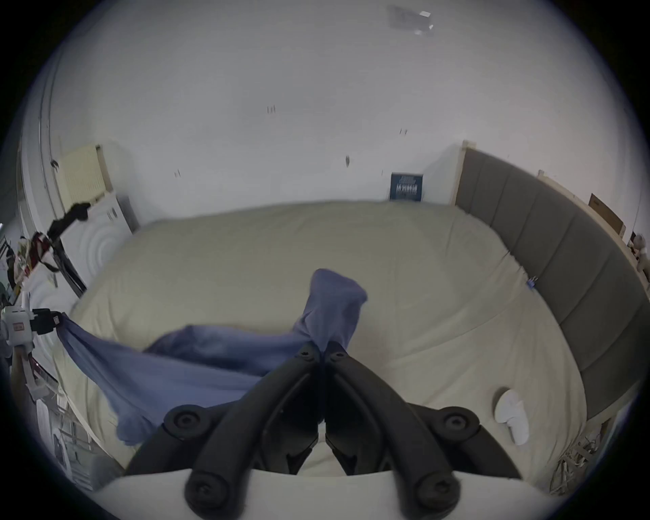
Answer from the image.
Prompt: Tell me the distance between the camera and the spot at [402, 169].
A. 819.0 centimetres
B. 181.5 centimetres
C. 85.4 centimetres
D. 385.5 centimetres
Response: C

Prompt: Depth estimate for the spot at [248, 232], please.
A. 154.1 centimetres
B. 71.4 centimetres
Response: B

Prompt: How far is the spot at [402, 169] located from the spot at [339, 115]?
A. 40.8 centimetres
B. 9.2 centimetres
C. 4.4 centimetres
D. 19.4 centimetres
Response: A

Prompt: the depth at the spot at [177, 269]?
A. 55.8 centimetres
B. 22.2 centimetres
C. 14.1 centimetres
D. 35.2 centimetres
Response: A

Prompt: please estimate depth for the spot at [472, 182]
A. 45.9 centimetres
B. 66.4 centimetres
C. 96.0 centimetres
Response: B

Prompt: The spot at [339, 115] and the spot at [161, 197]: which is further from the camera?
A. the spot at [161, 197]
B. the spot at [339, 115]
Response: A

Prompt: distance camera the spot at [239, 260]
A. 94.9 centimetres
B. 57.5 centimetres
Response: B

